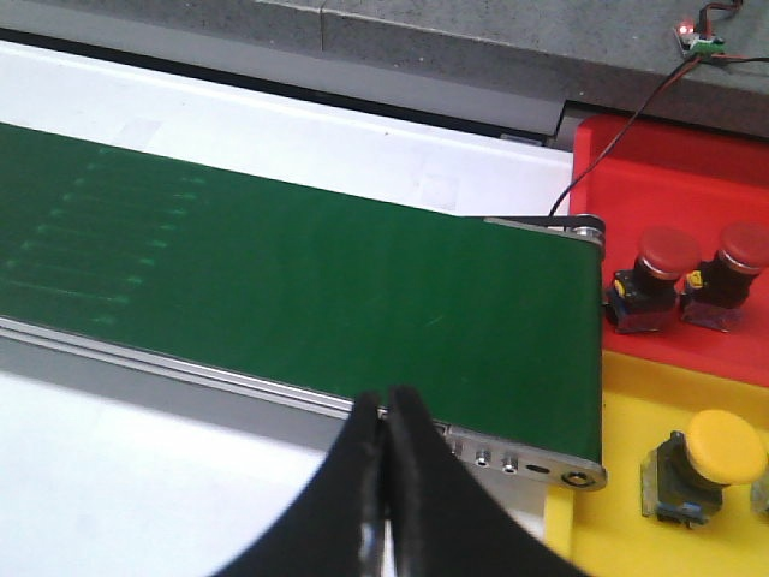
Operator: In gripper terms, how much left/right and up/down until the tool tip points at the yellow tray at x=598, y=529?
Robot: Right 11.9cm / down 18.2cm.
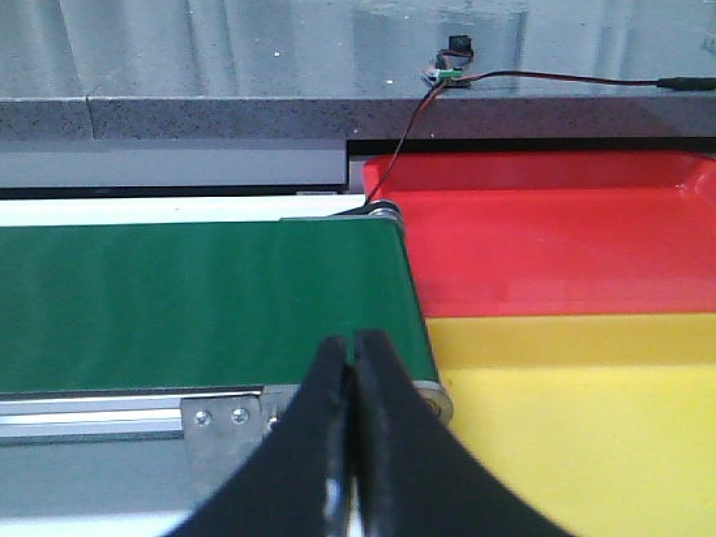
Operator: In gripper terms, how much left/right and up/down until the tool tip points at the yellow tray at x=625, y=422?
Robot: Right 14.3cm / down 15.6cm.
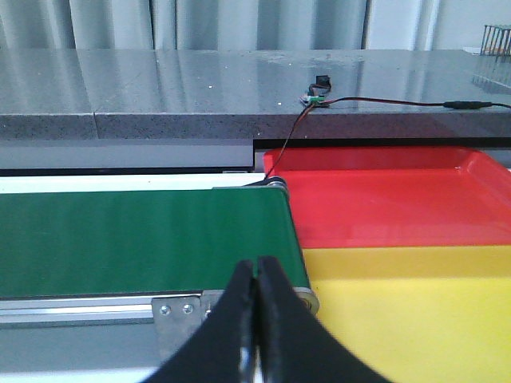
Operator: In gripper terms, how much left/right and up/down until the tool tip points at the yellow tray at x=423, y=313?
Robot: Right 14.3cm / down 15.5cm.
